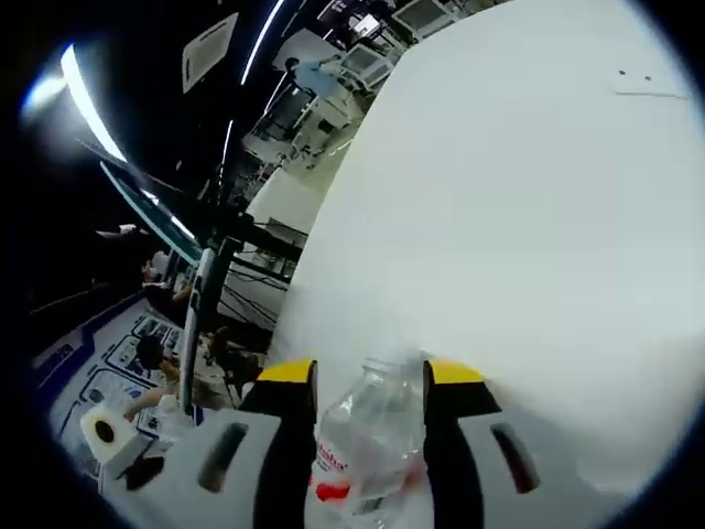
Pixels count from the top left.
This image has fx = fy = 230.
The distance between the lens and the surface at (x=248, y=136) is 4.218 metres.
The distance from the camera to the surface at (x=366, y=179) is 0.322 metres.
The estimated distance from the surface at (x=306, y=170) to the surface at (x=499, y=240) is 4.624 metres.
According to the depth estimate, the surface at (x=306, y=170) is 4.255 metres from the camera.
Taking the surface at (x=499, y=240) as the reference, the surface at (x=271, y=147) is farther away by 4.388 metres.
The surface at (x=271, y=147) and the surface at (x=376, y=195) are 5.318 metres apart.
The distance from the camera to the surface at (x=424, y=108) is 0.282 metres.
